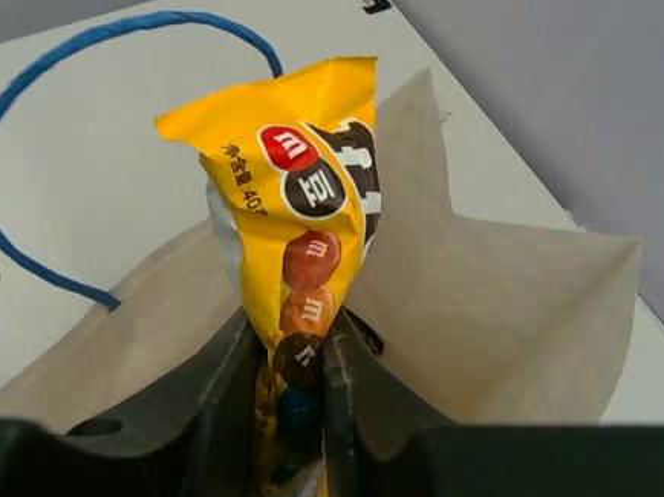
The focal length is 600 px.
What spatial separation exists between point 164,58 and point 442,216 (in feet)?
1.49

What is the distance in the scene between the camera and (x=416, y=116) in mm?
270

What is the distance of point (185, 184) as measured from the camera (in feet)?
1.80

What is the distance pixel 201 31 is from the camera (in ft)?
2.10

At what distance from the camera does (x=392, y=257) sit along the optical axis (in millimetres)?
343

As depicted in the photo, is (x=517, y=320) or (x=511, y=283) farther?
(x=517, y=320)

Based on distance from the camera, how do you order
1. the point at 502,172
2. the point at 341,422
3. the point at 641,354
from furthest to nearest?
1. the point at 502,172
2. the point at 641,354
3. the point at 341,422

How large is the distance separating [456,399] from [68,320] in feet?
1.00

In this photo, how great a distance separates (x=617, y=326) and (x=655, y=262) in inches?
14.40

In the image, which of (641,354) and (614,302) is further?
(641,354)

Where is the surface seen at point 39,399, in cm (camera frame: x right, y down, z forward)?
(-21.7, 11.2, 43.6)

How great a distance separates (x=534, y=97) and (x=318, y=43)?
0.771 ft

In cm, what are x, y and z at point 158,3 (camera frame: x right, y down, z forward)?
(-19.2, -27.0, 65.5)

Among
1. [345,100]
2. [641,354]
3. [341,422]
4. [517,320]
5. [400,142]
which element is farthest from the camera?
[641,354]

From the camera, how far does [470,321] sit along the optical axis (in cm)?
34.0

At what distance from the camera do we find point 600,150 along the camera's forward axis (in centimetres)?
54.4

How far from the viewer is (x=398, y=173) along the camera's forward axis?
11.36 inches

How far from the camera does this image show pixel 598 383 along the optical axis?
21.5 cm

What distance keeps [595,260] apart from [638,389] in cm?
32.2

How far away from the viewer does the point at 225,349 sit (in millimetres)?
110

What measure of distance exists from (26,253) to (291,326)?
44.9cm

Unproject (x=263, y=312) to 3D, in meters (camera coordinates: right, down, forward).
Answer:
(-0.014, 0.013, 0.121)

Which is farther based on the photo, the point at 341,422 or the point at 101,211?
the point at 101,211
